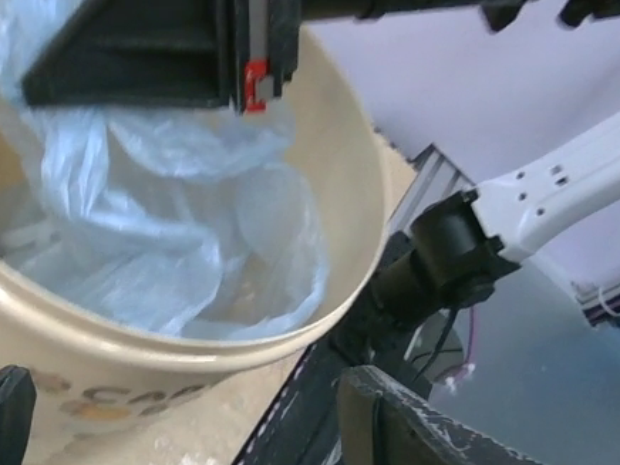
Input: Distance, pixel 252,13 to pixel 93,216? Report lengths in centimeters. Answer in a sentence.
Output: The direct distance between pixel 252,13 and pixel 93,216 works out to 9.5 cm.
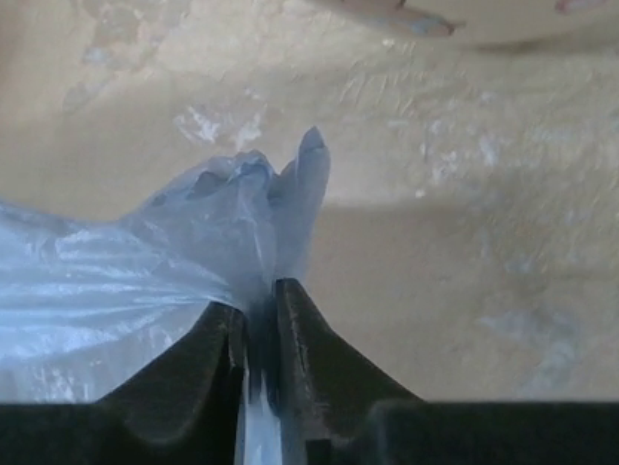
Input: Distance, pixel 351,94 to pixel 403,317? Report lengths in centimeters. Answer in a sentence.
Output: The direct distance between pixel 351,94 and pixel 403,317 works out to 8.6 cm.
